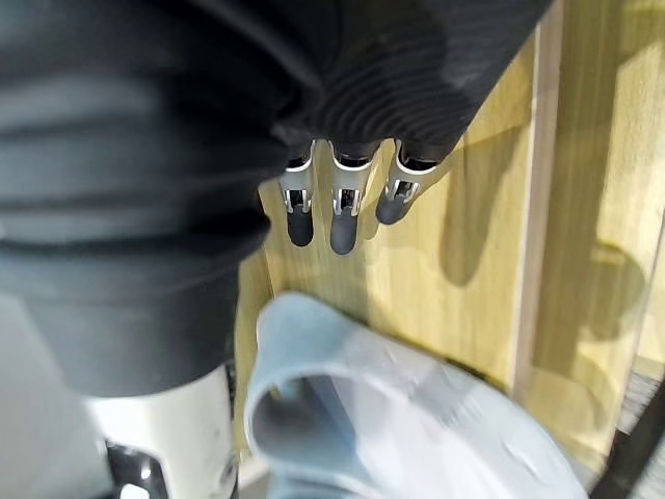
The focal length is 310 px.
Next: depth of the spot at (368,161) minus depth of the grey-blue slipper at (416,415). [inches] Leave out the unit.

-1.6

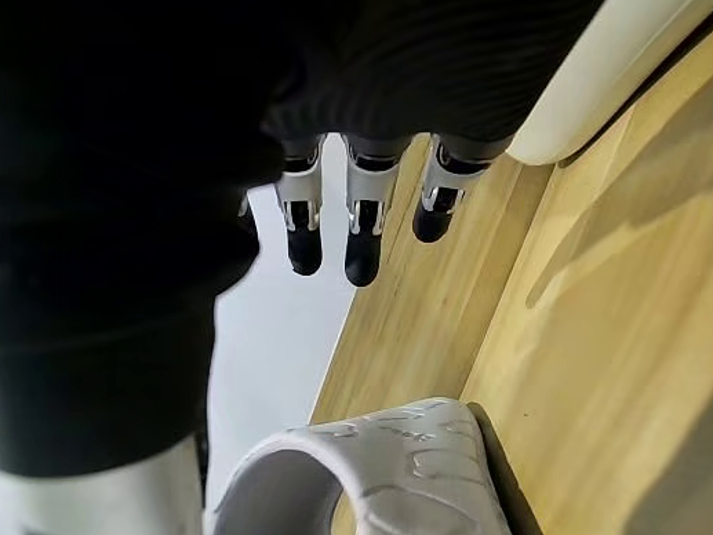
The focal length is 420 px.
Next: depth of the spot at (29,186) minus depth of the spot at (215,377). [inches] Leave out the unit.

-10.8

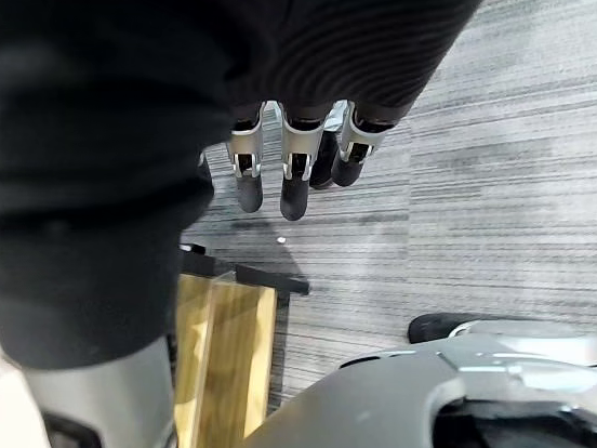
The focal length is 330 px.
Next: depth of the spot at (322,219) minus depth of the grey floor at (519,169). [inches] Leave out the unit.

4.5

